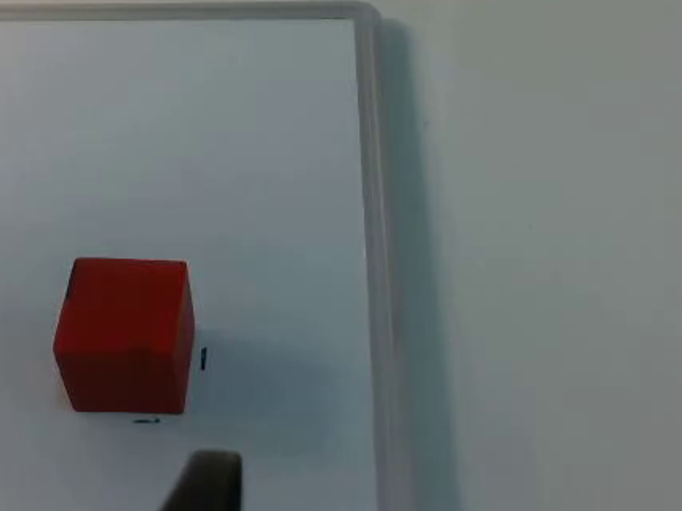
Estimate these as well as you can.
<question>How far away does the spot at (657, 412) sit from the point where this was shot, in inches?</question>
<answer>17.2 inches.</answer>
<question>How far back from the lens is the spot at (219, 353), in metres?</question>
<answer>0.444 metres.</answer>
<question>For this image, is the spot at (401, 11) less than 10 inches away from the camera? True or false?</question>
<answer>False.</answer>
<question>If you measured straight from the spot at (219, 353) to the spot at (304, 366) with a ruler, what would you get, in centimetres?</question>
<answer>4.0 centimetres.</answer>
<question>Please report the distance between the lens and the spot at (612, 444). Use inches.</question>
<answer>16.8 inches.</answer>
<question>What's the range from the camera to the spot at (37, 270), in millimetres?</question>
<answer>474 millimetres.</answer>
